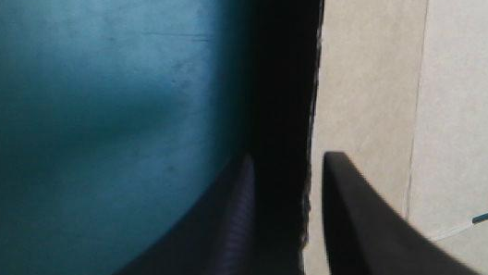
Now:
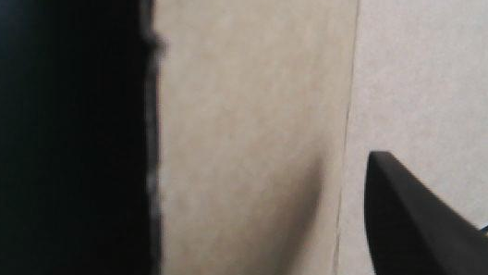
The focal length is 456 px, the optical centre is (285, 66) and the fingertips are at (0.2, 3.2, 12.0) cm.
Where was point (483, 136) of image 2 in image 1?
out of view
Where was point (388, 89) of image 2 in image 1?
[446, 70]
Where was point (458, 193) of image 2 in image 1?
out of view
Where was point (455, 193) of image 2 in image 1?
out of view
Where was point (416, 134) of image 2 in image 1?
[465, 109]
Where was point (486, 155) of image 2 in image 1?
out of view
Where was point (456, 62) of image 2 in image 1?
out of view
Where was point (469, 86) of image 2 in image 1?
out of view
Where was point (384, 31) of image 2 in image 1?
[443, 27]
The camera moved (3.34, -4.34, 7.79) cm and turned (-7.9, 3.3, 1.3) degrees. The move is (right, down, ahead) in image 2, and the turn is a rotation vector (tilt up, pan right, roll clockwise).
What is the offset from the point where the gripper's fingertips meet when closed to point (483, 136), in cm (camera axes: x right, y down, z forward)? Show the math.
Match in image 1: out of view, so can't triangulate
Depth by eye ≈ 22.9 cm
Right of the camera = (x - centre x) × depth / focal length = (483 - 285) × 22.9 / 456 = 9.9 cm
Down from the camera = (y - centre y) × depth / focal length = (136 - 66) × 22.9 / 456 = 3.5 cm
From the fingertips = (right, down, depth) - fingertips = (9.9, 3.5, 22.9) - (0.2, 3.2, 12.0) = (9.7, 0.3, 10.9) cm
Would the fingertips close on that exact spot? no
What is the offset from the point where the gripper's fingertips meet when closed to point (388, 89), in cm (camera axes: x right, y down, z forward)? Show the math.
Match in image 1: (446, 70)
Lens distortion: small
Without the rotation = (446, 70) rotated by (7.9, -3.3, -1.3) degrees = (418, 4)
Parallax in y = 4 - 89 = -85 px
Pixels from centre = 4 - 66 = -62 px
Depth = (focal length × move down - pixels from centre × move ahead) / parallax = (456 × (-4.34) - (-62) × 7.79) / (-85) = (-1979.04 - (-482.98)) / (-85) = -1496.06 / (-85) = 17.6 cm
Right of the camera = (x - centre x) × depth / focal length = (388 - 285) × 17.6 / 456 = 4.0 cm
Down from the camera = (y - centre y) × depth / focal length = (89 - 66) × 17.6 / 456 = 0.9 cm
From the fingertips = (right, down, depth) - fingertips = (4.0, 0.9, 17.6) - (0.2, 3.2, 12.0) = (3.8, -2.3, 5.6) cm
Would the fingertips close on that exact spot? no
